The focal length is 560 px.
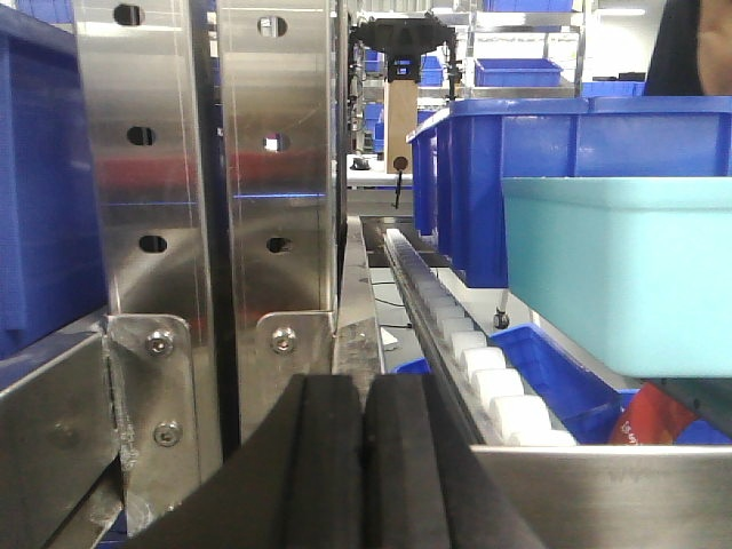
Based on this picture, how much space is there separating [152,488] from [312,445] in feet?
0.804

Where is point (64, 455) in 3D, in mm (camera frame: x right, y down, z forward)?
(-131, 94, 259)

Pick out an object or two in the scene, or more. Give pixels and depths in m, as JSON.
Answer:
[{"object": "cyan bin", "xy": [515, 172], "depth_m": 0.497}]

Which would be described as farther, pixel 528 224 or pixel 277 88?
pixel 528 224

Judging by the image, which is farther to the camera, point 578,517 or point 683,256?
point 683,256

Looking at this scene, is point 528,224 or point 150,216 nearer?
point 150,216

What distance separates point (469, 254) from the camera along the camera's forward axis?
1.738 ft

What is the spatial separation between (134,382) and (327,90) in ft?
0.552

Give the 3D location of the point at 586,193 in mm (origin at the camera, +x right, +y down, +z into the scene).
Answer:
(128, -31, 314)

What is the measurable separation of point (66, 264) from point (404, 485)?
0.282 m

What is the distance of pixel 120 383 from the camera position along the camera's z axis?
28.0 centimetres

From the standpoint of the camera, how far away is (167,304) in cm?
26.7

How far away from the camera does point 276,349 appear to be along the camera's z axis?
0.923 feet

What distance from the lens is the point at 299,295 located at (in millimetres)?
277

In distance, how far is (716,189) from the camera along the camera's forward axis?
266mm

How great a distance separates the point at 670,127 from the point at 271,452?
1.645 feet

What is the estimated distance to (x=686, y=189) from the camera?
0.268m

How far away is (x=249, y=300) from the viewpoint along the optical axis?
273mm
